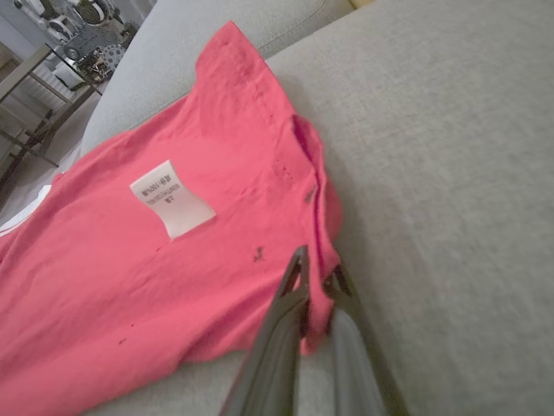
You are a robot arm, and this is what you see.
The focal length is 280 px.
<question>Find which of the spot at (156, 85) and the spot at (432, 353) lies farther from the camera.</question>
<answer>the spot at (156, 85)</answer>
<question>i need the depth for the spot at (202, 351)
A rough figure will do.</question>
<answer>11 centimetres</answer>
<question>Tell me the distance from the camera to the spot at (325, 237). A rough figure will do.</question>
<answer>10 centimetres</answer>
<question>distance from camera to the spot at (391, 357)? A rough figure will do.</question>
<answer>9 centimetres</answer>
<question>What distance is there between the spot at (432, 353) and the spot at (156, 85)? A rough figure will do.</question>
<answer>55 centimetres</answer>
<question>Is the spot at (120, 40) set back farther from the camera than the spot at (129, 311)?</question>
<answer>yep</answer>
